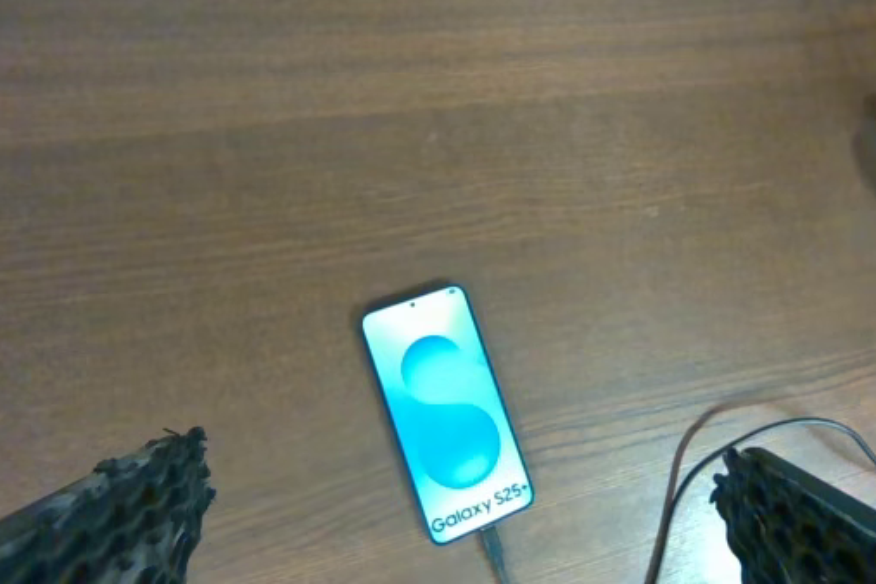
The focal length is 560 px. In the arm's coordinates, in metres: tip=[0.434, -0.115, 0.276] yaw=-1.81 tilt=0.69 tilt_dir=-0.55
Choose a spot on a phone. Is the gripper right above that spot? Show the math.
Phone: at (441, 391)
Where the gripper would land: (364, 409)
Offset right in the picture ≈ 0.049 m
Offset up in the picture ≈ 0.012 m
Picture right, in the arm's axes = (cos(yaw), sin(yaw)) = (cos(-1.81), sin(-1.81)) = (-0.237, -0.972)
Picture up, in the arm's axes = (-sin(yaw), cos(yaw)) = (0.972, -0.237)
Move = offset right × picture right + offset up × picture up = 0.049 × (-0.237, -0.972) + 0.012 × (0.972, -0.237) = (0.000, -0.050) m
Goal = tip + move = (0.434, -0.115) + (0.000, -0.050) = (0.434, -0.165) m
Length of the move = √(0.000² + (-0.050)²) = 0.050 m
Lined up (within 0.02 m)? 0.050 ≥ 0.02, so no
